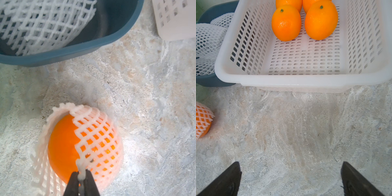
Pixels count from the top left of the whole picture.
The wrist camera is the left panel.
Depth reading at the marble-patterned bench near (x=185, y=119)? Roughly 220 millimeters from the viewpoint.
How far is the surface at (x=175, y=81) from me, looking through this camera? About 212 millimeters from the camera.
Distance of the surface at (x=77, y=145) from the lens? Estimated at 106 millimeters.
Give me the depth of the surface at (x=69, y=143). 117 millimeters.
